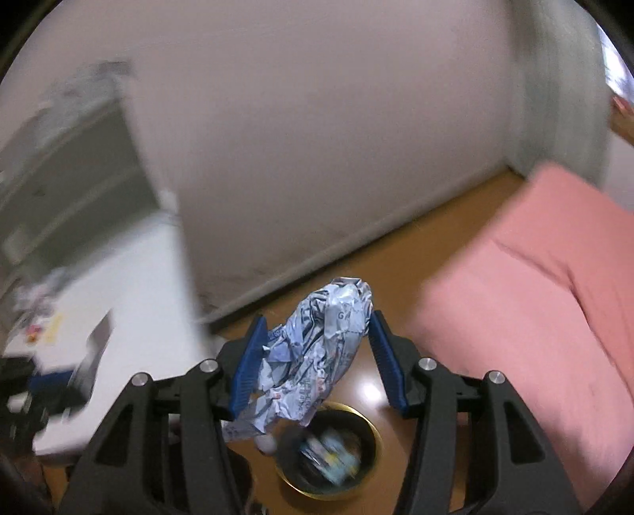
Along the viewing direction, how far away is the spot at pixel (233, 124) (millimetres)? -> 628 millimetres
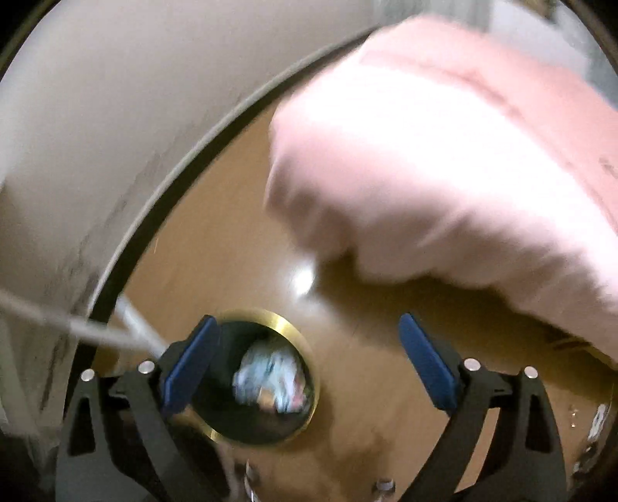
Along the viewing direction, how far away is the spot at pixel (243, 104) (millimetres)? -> 955 millimetres
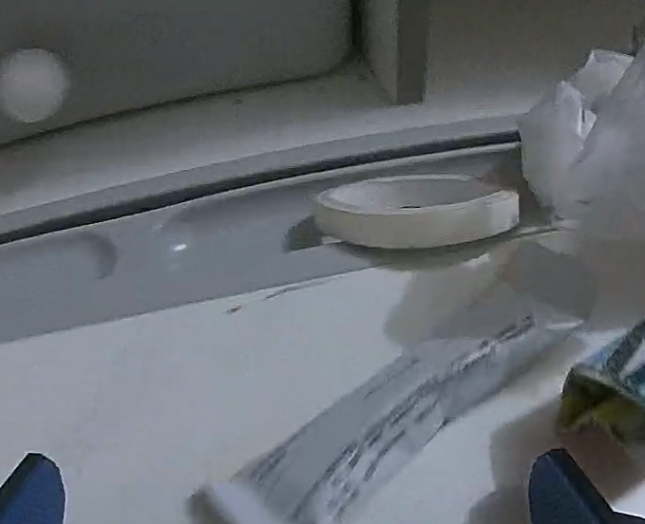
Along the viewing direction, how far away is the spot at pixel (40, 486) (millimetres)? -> 96 millimetres
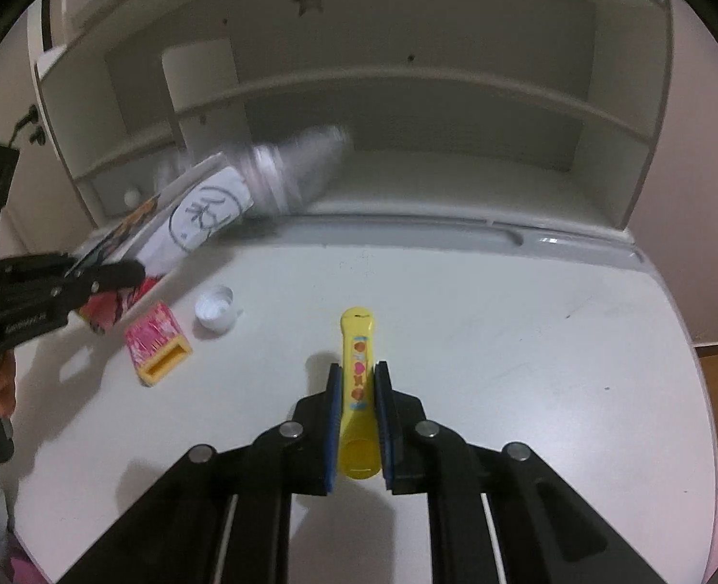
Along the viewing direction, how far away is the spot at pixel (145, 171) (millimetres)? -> 288 millimetres
